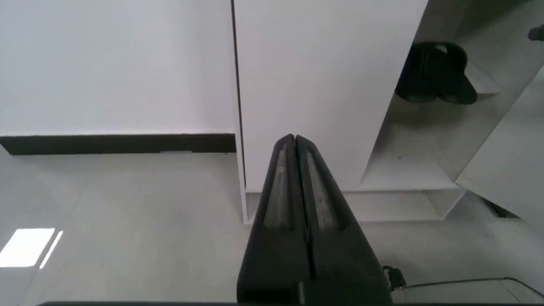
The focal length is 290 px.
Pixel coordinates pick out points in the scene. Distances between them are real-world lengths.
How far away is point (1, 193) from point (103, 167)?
0.627 ft

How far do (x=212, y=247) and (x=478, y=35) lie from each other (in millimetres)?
579

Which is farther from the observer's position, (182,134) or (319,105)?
(182,134)

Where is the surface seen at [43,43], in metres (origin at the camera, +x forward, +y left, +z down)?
(0.475, 0.384, -0.185)

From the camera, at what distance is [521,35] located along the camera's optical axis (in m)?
0.39

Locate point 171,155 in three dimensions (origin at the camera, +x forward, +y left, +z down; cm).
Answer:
(62.1, 21.9, 0.5)

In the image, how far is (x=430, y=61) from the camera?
1.440 feet

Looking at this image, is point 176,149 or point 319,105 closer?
point 319,105

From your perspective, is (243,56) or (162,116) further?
(162,116)

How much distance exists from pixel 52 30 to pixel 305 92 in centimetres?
43.3

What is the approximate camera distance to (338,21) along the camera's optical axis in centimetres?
28.9

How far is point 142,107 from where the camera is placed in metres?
0.57

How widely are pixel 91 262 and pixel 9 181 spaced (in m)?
0.28

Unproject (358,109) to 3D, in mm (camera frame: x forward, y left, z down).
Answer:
(370, -113, -57)

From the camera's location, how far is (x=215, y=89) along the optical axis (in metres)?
0.54

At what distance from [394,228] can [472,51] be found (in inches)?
13.34

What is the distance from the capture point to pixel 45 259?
0.48 m

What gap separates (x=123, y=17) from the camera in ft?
1.46

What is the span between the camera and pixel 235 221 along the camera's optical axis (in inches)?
21.05

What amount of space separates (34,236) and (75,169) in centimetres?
14.9

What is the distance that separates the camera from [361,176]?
18.50 inches
